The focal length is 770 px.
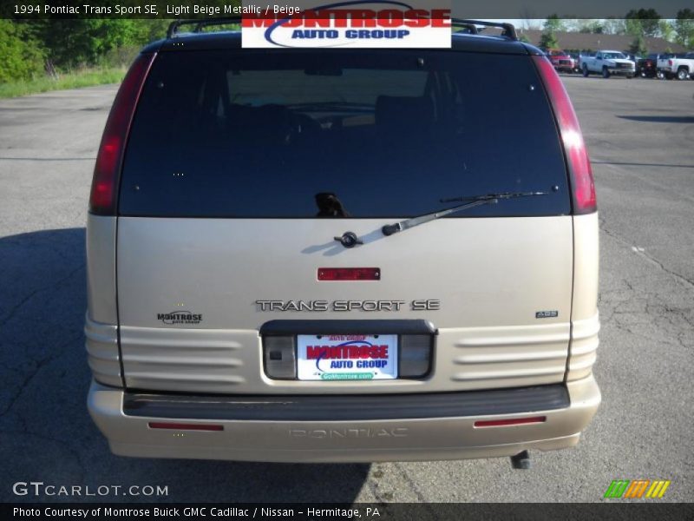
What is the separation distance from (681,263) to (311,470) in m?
4.96

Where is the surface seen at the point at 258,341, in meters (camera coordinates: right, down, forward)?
(-0.34, 0.31, 2.92)

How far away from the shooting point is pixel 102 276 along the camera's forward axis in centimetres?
293

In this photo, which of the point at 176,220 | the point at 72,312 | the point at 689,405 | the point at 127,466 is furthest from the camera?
the point at 72,312

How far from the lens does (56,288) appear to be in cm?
640

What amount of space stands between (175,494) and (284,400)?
3.17 feet

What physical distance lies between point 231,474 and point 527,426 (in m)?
1.50

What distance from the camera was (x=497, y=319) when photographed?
116 inches

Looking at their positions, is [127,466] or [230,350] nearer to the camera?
[230,350]

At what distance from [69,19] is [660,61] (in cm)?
4104

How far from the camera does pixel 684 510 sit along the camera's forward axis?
11.3 feet

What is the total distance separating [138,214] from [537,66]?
166cm

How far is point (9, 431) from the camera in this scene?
4117mm

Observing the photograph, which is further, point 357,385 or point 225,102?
point 225,102

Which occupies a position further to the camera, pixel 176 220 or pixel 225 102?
pixel 225 102

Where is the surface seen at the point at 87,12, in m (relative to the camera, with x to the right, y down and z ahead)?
(-17.99, -17.15, 53.44)

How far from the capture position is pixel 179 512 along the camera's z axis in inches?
134

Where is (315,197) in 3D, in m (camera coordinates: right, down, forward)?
(-0.12, -0.23, 2.87)

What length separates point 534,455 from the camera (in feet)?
12.8

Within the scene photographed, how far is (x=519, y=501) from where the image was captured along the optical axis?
349 cm

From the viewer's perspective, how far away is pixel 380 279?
9.45ft

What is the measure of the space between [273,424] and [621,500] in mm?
1728

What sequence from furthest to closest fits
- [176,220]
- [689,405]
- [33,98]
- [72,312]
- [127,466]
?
1. [33,98]
2. [72,312]
3. [689,405]
4. [127,466]
5. [176,220]
